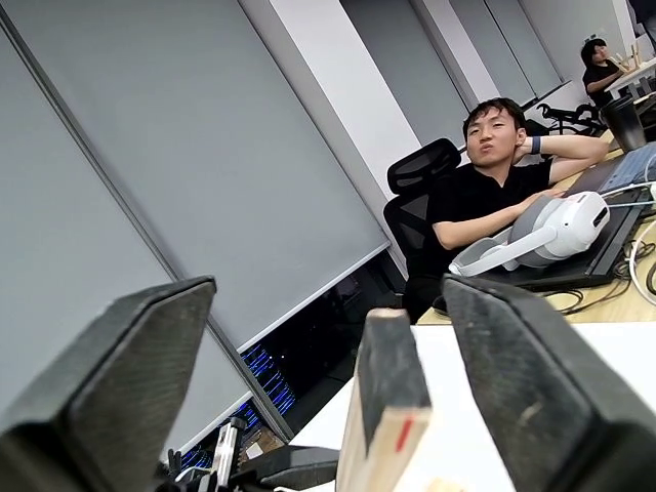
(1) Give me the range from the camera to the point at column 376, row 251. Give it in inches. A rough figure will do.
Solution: 71 inches.
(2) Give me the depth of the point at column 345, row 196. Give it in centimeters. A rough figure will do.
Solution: 176 centimeters.
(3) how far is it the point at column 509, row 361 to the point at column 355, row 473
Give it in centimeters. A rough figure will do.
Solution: 5 centimeters.
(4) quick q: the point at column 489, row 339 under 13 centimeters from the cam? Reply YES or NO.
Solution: YES.
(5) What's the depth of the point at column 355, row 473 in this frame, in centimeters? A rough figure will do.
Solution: 8 centimeters.
